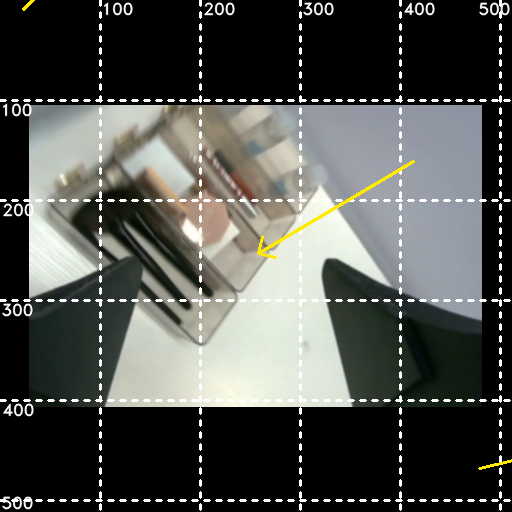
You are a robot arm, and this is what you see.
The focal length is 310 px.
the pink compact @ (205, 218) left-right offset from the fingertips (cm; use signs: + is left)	4.2
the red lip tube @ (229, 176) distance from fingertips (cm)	34.3
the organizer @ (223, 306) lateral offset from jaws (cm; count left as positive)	2.3
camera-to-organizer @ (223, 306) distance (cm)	44.7
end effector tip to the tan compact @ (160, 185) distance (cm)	21.8
